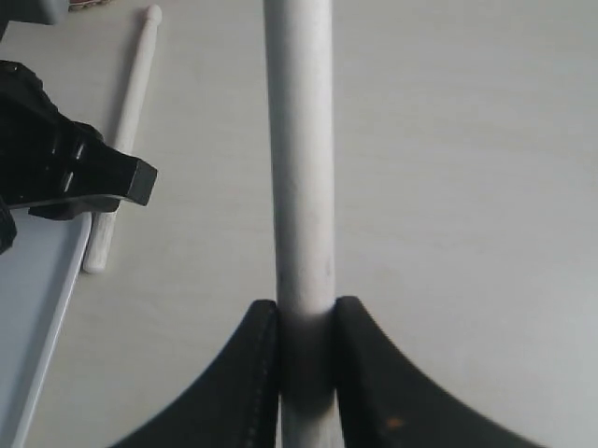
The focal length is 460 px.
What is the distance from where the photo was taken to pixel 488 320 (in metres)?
0.334

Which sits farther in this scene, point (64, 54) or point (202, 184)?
point (64, 54)

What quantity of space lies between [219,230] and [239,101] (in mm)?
110

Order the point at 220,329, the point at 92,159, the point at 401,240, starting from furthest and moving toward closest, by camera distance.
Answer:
the point at 401,240 → the point at 220,329 → the point at 92,159

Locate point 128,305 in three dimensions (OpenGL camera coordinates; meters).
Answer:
(-0.118, -0.070, -0.324)

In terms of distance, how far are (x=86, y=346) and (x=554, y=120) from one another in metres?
0.403

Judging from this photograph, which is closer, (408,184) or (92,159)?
(92,159)

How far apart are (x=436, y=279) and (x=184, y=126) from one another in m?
0.228

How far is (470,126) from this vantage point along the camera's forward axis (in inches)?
15.12

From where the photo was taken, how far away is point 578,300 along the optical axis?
0.343 metres

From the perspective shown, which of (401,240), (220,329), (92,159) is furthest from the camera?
(401,240)

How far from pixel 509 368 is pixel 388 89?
0.234 meters

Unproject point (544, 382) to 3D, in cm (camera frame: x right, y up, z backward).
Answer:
(17.1, -12.3, -32.3)

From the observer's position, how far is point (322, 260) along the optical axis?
0.329 feet

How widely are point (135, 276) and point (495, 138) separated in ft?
0.993

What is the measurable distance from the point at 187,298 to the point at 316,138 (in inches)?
10.19

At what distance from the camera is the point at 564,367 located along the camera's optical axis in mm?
327

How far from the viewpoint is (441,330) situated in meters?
0.330

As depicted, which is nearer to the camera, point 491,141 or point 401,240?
point 401,240

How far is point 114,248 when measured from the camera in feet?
1.103

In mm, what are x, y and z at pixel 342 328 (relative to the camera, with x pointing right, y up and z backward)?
(10, -26, -99)

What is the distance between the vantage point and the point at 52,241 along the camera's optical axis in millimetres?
333

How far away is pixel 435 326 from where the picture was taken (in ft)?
1.085
